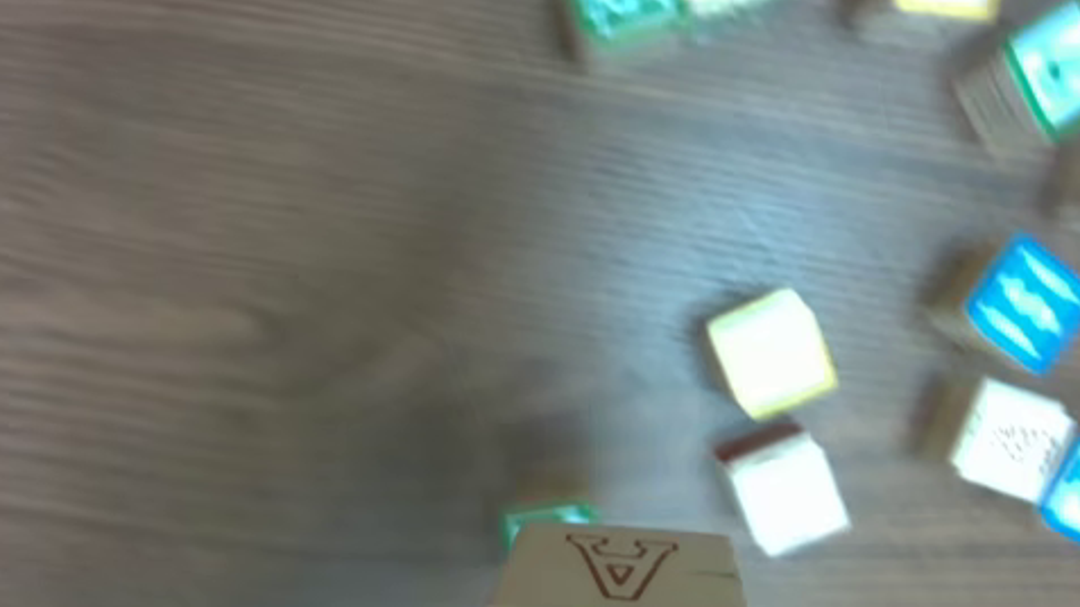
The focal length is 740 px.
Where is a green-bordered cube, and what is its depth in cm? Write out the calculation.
Position in the image: (1049, 82)
Edges: (1014, 33), (1077, 132)
Size in pixels = √((1077 − 1014)² + (132 − 33)²) = 117 px
Actual size ≈ 3.6 cm
Distance = focal length × actual size ÷ size in pixels = 740 × 3.6 ÷ 117 = 22.8 cm
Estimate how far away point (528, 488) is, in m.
0.264
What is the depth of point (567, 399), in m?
0.259
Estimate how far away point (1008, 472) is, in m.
0.236
